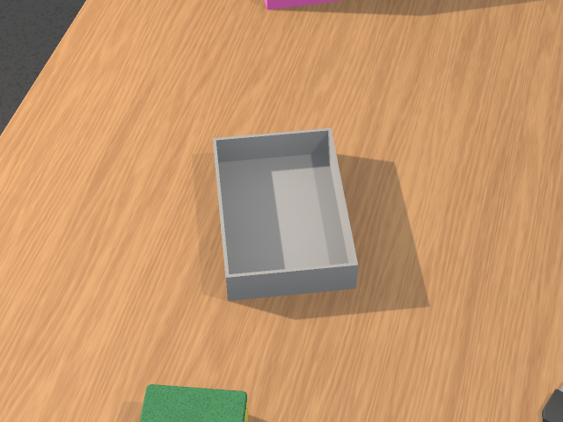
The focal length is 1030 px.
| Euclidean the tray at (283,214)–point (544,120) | 0.240 m |
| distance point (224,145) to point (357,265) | 0.158 m |
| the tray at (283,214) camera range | 0.790 m |
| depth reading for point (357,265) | 0.727 m |
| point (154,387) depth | 0.664 m |
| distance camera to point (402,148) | 0.837 m |
